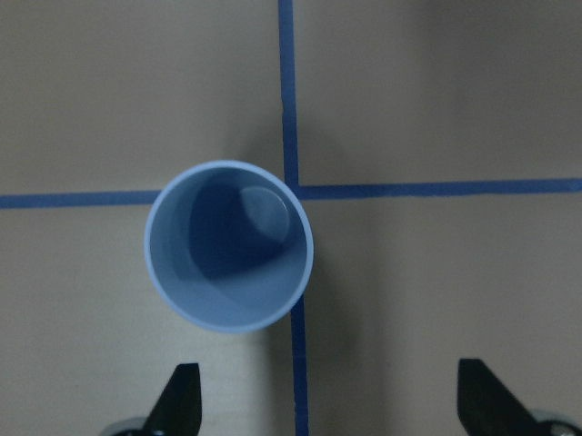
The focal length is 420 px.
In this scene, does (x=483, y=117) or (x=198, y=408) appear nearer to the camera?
(x=198, y=408)

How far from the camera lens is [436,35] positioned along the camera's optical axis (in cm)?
28.3

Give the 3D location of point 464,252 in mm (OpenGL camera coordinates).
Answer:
(121, -24, -298)

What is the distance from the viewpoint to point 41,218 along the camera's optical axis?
0.992 feet

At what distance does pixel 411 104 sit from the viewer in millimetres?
288

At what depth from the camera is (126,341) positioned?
31.1 cm

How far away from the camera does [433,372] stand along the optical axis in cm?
30.7

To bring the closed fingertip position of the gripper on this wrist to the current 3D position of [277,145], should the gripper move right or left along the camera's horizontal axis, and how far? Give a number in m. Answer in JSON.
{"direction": "left", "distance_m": 0.023}

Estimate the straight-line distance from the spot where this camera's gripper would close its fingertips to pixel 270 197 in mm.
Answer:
157

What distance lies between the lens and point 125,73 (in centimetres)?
29.0

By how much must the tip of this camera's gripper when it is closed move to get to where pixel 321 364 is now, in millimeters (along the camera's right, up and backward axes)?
(8, -49, -149)

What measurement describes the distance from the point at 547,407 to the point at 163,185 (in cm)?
32.2

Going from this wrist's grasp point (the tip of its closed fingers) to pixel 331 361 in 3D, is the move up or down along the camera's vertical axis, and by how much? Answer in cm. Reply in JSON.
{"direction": "down", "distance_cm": 4.6}

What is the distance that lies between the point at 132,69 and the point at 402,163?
0.197 m

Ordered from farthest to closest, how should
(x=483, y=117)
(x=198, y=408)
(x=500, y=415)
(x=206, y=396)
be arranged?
(x=206, y=396), (x=483, y=117), (x=198, y=408), (x=500, y=415)

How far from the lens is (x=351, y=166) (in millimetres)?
293

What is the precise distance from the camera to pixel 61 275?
0.307 m

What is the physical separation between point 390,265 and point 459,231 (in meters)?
0.054

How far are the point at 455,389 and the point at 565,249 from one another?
12.7cm

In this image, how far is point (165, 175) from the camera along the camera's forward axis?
0.975ft

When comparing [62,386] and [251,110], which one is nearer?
[251,110]

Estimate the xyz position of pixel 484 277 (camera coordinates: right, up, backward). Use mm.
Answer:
(135, -41, -299)

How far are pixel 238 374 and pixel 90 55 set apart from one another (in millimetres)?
249

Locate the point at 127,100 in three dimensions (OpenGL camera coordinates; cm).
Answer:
(-11.5, 8.3, -29.2)

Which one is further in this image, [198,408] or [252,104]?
[252,104]

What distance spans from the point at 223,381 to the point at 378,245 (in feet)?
0.499

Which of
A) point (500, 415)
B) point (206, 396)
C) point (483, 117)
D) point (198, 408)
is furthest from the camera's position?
point (206, 396)
